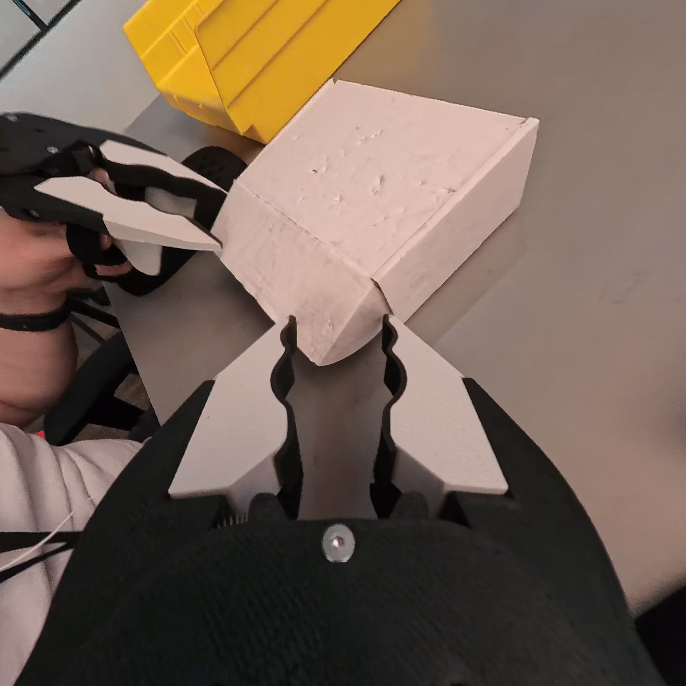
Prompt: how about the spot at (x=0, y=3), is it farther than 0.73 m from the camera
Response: yep

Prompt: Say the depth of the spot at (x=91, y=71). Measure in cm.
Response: 182.9

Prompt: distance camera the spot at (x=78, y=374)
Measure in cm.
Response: 46.5

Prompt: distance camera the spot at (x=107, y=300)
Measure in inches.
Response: 63.7

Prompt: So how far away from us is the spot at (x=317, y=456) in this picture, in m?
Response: 0.167

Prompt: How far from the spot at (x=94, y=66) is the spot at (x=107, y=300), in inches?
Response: 61.0

